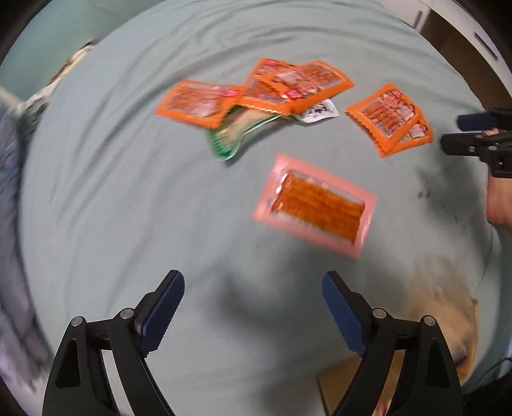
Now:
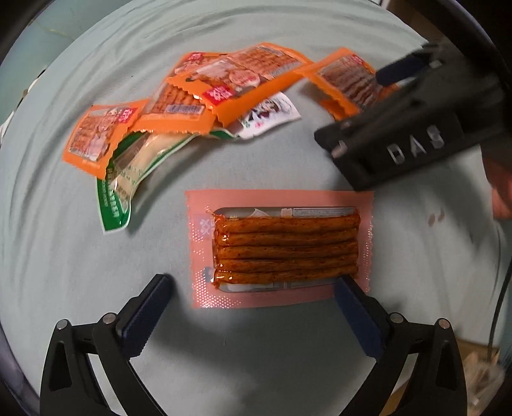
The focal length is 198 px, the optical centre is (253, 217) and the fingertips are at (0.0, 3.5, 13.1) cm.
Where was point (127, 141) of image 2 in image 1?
[233, 109]
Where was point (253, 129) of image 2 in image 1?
[311, 118]
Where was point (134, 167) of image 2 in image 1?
[236, 126]
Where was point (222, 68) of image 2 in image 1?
[294, 77]
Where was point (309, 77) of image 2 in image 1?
[346, 92]
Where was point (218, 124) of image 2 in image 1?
[292, 112]
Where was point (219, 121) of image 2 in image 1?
[293, 110]
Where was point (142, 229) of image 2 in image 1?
[237, 163]
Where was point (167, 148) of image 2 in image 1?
[262, 120]
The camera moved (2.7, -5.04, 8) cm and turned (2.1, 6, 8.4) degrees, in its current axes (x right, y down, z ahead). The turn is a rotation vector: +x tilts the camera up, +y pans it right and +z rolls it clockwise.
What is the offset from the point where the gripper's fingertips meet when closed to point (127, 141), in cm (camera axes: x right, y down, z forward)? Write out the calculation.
Match in image 1: (233, 109)
Lens distortion: too large to triangulate
Depth by eye ≈ 11.4 cm
Right of the camera ≈ -9.2 cm
Down from the camera ≈ -5.5 cm
Offset = (right, down, depth) − fingertips = (-9.2, -5.5, 11.4) − (0.0, 3.5, 13.1) = (-9.2, -9.0, -1.7) cm
Would closing now pinch that exact spot? no
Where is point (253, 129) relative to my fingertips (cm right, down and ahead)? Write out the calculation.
Match in image 1: (311, 118)
Lens distortion: too large to triangulate
Depth by eye ≈ 12.1 cm
Right of the camera ≈ 0.0 cm
Down from the camera ≈ -5.8 cm
Offset = (right, down, depth) − fingertips = (0.0, -5.8, 12.1) − (0.0, 3.5, 13.1) = (0.0, -9.3, -1.0) cm
Would closing now pinch that exact spot? no
